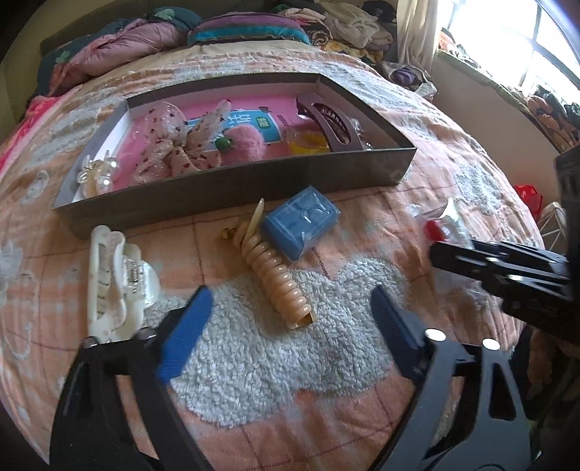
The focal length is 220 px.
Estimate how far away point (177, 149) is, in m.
0.154
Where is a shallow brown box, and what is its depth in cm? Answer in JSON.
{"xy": [231, 189], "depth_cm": 13.9}
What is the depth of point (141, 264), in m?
0.112
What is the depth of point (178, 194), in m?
0.127
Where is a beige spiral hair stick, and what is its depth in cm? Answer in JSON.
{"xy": [275, 278], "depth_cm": 12.2}
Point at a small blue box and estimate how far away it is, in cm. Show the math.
Location: (301, 225)
Opposite edges: (273, 246), (324, 196)
Size in the image = √((324 - 273)² + (246 - 196)²) = 71 px
Physical size ≈ 4.6 cm
Depth = focal length × physical size / size in the image = 220 × 4.6 / 71 = 14.3 cm
